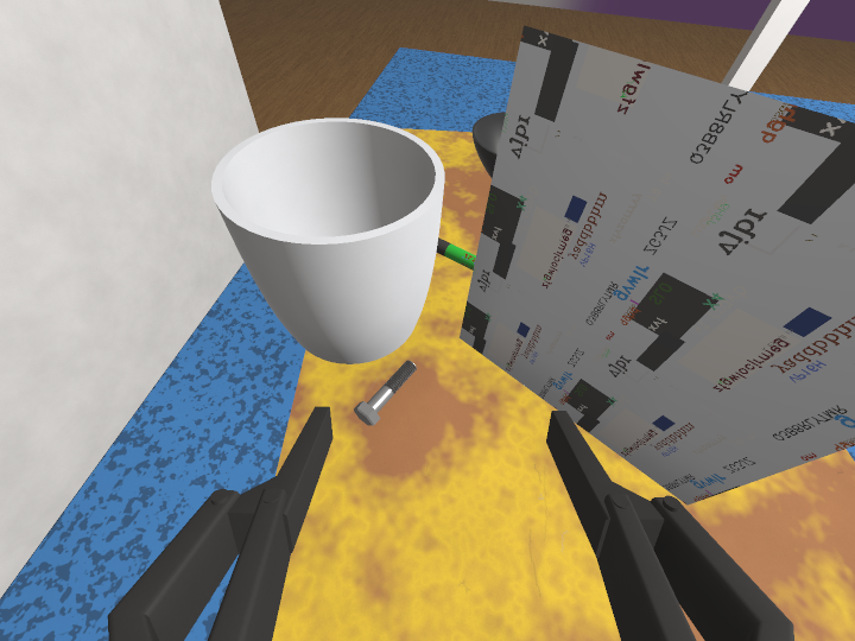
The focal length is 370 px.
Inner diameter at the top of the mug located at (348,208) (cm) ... 9.1 cm
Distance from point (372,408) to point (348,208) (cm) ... 12.4 cm
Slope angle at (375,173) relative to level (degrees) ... 89 deg
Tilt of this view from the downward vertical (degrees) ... 38 deg
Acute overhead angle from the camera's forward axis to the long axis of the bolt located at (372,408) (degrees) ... 33 deg
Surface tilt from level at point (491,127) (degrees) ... 66 deg
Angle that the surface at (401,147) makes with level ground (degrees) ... 90 deg
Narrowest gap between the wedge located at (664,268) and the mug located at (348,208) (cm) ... 2.0 cm
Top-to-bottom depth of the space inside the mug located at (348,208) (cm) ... 9.6 cm
